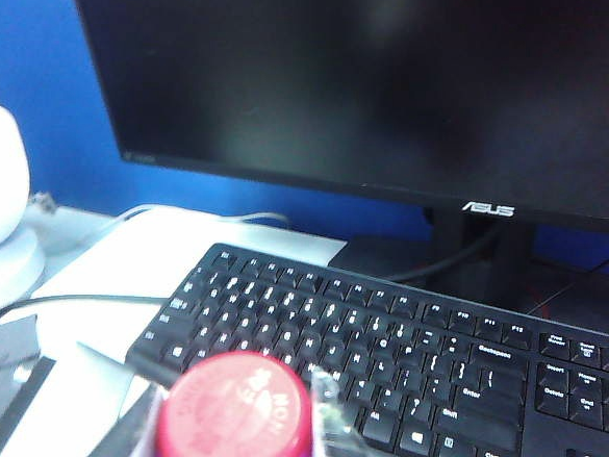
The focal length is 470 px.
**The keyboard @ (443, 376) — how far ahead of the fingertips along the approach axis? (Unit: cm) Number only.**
15

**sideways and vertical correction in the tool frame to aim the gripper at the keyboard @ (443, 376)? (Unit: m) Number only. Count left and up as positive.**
(-0.12, -0.19)

